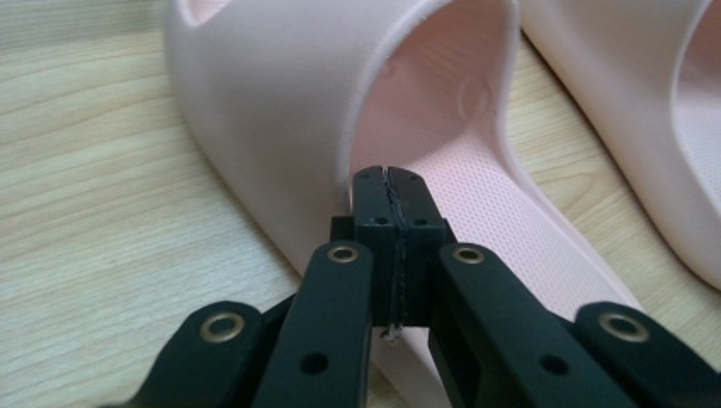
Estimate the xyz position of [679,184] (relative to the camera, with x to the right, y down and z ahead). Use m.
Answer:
(0.154, -0.010, 0.177)

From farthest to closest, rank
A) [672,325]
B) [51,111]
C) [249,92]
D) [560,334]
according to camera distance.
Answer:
[672,325] > [51,111] > [249,92] > [560,334]

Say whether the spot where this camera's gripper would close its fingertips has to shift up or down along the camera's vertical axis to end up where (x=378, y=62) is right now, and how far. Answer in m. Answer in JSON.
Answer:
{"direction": "up", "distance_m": 0.029}

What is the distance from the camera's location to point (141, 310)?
121 mm

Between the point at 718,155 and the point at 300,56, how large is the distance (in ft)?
0.718

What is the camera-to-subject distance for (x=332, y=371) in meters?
0.050

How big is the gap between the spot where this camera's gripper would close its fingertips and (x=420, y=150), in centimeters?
7.4

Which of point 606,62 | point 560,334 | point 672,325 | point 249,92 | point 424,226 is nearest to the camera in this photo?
point 560,334

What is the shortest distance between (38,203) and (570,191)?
0.231 metres

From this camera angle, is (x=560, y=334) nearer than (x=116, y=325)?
Yes

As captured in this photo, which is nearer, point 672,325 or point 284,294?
point 284,294

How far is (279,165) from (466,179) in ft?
0.314

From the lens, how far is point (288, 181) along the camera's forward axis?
110mm

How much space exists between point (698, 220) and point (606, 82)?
0.275 feet

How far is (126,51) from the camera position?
0.165m

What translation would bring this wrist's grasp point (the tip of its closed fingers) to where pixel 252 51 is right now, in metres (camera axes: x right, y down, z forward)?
(-0.037, -0.042, 0.004)

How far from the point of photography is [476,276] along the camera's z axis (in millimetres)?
70

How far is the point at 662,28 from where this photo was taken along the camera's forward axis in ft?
0.577

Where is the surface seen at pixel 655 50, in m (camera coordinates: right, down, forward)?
(0.145, -0.076, 0.180)

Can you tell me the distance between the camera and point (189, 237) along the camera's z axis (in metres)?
0.135

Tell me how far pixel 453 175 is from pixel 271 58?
0.101 metres

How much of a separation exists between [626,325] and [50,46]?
0.220 meters

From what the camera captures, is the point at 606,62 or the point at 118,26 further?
the point at 606,62

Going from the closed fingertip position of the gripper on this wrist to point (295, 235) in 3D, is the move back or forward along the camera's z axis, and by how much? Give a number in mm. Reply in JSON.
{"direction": "forward", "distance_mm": 21}

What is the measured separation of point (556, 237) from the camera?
0.174m

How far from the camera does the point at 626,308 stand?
6.3cm

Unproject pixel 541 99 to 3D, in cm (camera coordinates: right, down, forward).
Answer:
(10.8, -6.3, 22.0)
